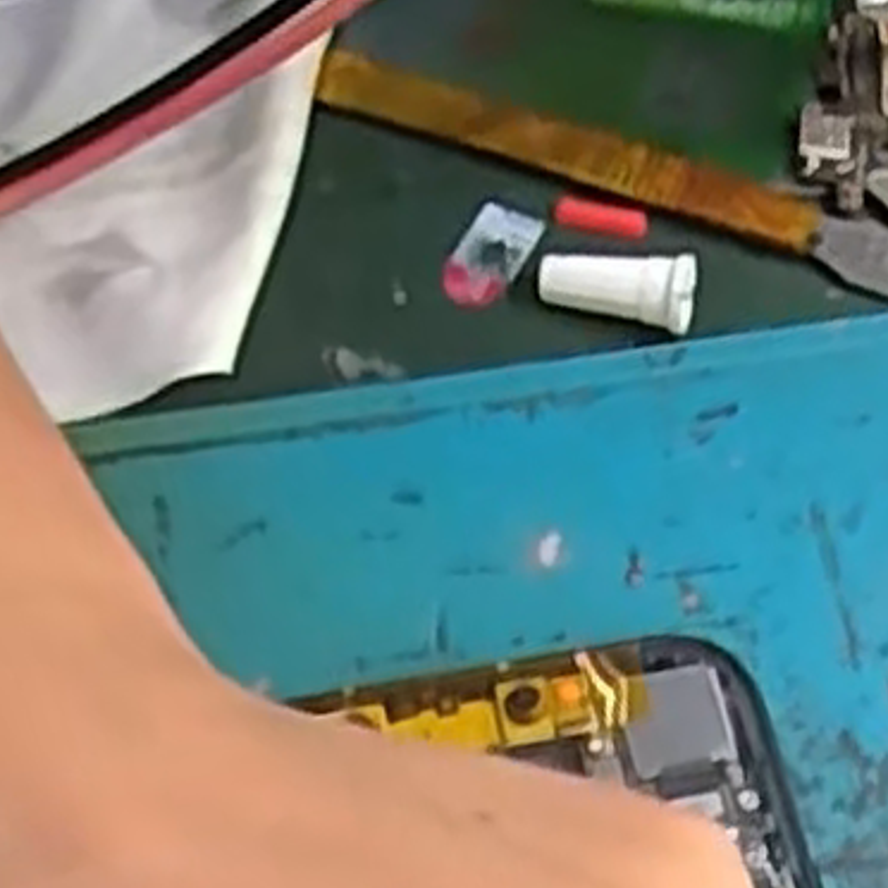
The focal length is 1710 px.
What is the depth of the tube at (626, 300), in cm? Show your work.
Edges: (535, 293), (695, 295)
True span: about 2.4 cm
Span in pixels = sqrt((695 - 535)^2 + (295 - 293)^2) = 160 px
Depth = focal length * true span / span in pixels = 1710 * 2.4 / 160 = 25.6 cm
